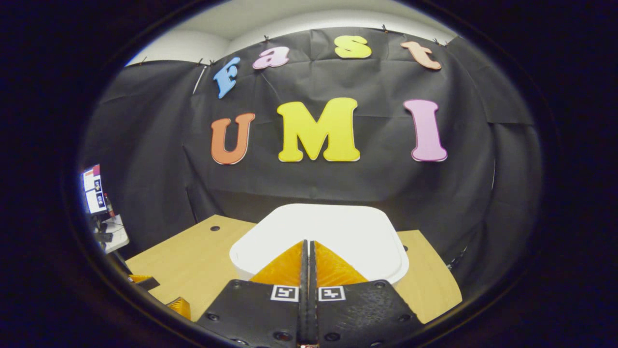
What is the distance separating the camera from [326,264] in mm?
105

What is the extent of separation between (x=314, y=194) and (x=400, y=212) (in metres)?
0.39

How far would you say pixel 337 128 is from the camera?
0.58 m

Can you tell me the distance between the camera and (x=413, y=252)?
0.43 metres

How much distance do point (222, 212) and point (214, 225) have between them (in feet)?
0.50

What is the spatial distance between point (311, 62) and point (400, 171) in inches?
28.01

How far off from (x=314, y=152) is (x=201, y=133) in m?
0.72

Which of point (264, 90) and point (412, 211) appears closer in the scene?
point (412, 211)

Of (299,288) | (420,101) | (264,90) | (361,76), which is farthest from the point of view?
(264,90)

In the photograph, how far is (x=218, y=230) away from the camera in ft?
2.11

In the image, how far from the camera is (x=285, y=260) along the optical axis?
4.33 inches

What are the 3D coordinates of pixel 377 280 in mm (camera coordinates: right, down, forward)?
(40, 69, 67)

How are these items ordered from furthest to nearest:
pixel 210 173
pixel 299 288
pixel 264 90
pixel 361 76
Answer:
pixel 210 173 → pixel 264 90 → pixel 361 76 → pixel 299 288

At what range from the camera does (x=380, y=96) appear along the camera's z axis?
1.676 feet

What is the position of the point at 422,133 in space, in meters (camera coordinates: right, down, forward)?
(0.441, -0.206, 0.465)

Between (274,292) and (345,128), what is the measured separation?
61.2cm

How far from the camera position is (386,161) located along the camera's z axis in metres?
0.55

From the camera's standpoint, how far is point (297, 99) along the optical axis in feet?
1.97

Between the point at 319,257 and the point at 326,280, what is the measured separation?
0.116ft

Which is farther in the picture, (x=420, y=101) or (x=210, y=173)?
(x=210, y=173)

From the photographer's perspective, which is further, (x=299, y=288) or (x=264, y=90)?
(x=264, y=90)

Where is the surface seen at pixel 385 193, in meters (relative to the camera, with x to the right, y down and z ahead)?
(0.299, 0.061, 0.570)

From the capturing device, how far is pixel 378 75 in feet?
1.60
